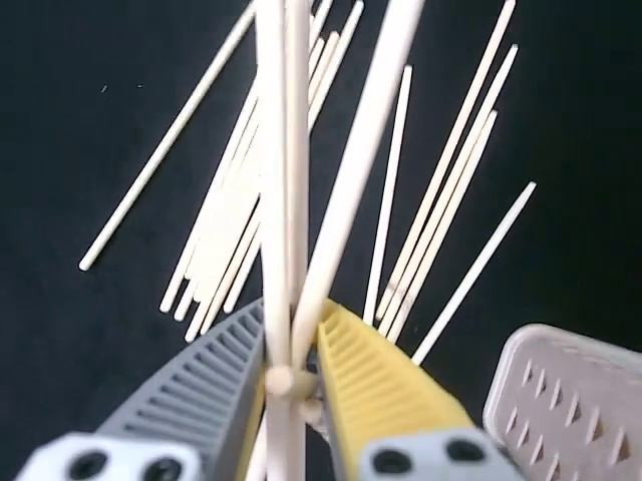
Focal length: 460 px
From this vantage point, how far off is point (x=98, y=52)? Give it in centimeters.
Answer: 27.4 cm, roughly.
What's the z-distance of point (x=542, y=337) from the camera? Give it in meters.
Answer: Around 0.257 m.
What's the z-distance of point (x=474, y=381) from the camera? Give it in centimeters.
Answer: Estimated at 26.2 cm.
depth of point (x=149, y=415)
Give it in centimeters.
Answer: Approximately 8.5 cm.
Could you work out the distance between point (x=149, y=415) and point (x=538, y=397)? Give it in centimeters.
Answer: It's about 20.5 cm.
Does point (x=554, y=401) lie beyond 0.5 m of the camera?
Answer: no
